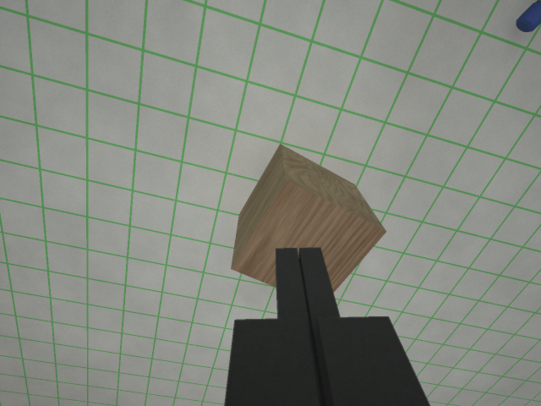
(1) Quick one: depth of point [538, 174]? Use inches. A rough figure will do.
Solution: approximately 7 inches
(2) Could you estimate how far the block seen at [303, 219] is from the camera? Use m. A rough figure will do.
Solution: approximately 0.12 meters
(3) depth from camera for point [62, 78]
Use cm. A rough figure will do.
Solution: approximately 14 centimeters
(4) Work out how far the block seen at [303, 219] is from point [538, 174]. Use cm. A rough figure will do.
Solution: approximately 15 centimeters
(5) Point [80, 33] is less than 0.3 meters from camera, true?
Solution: yes
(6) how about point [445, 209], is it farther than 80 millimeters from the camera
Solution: yes
